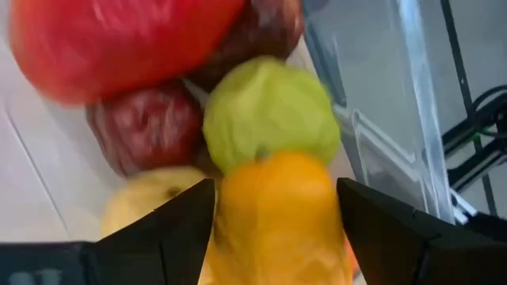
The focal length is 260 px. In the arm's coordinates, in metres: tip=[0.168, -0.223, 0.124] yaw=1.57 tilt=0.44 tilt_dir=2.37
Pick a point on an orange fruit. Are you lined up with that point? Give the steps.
Orange fruit: pixel (272, 218)
Going straight down, the gripper lands at: (279, 190)
Gap right in the image ≈ -0.012 m
Gap up in the image ≈ -0.004 m
Image right, in the arm's axes = (cos(yaw), sin(yaw)) = (cos(1.57), sin(1.57)) = (0.001, 1.000)
Image up, in the arm's axes = (-sin(yaw), cos(yaw)) = (-1.000, 0.001)
Move = gap right * image right + gap up * image up = -0.012 * (0.001, 1.000) + (-0.004) * (-1.000, 0.001) = (0.004, -0.012) m
Target = tip + move = (0.168, -0.223) + (0.004, -0.012) = (0.172, -0.235) m
Length of the move = sqrt(0.004^2 + (-0.012)^2) = 0.013 m
Lined up (within 0.02 m)? 0.013 < 0.02, so yes
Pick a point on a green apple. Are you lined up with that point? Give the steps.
Green apple: pixel (269, 111)
Going straight down, the gripper lands at: (279, 190)
Gap right in the image ≈ -0.003 m
Gap up in the image ≈ 0.034 m
Image right, in the arm's axes = (cos(yaw), sin(yaw)) = (cos(1.57), sin(1.57)) = (0.001, 1.000)
Image up, in the arm's axes = (-sin(yaw), cos(yaw)) = (-1.000, 0.001)
Move = gap right * image right + gap up * image up = -0.003 * (0.001, 1.000) + 0.034 * (-1.000, 0.001) = (-0.034, -0.003) m
Target = tip + move = (0.168, -0.223) + (-0.034, -0.003) = (0.134, -0.226) m
Length of the move = sqrt((-0.034)^2 + (-0.003)^2) = 0.034 m
Lined up (within 0.02 m)? 0.034 >= 0.02, so no
